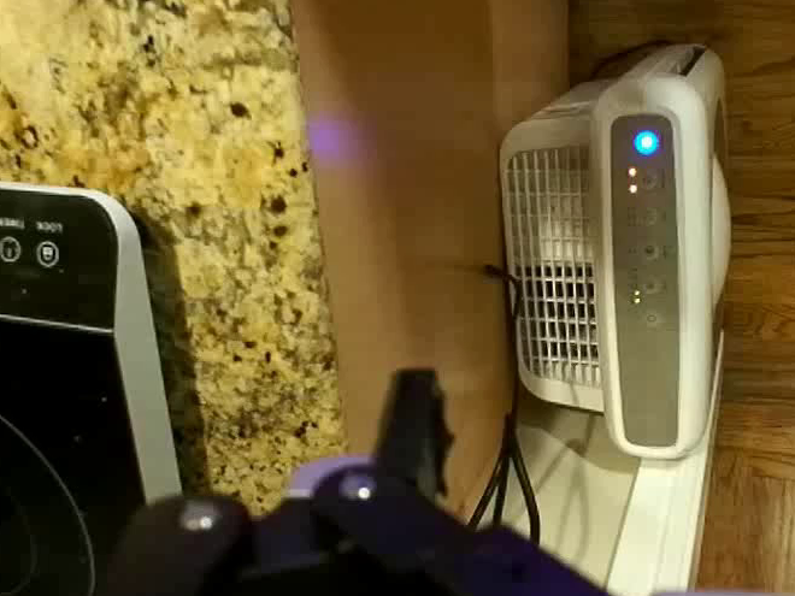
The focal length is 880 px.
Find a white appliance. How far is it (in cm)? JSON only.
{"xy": [616, 213], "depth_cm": 90.4}
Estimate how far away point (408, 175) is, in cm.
65.7
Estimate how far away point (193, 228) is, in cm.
49.8
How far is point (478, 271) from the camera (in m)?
0.934
